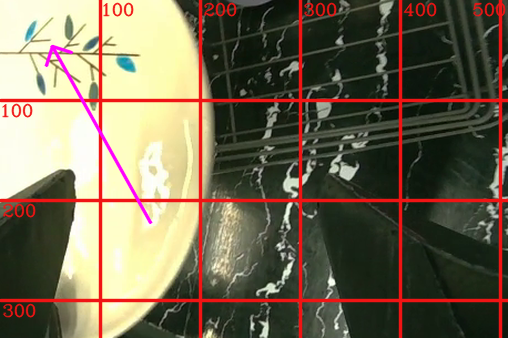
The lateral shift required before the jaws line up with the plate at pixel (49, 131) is 74 millimeters left.
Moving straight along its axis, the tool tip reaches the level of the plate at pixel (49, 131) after 60 millimeters.
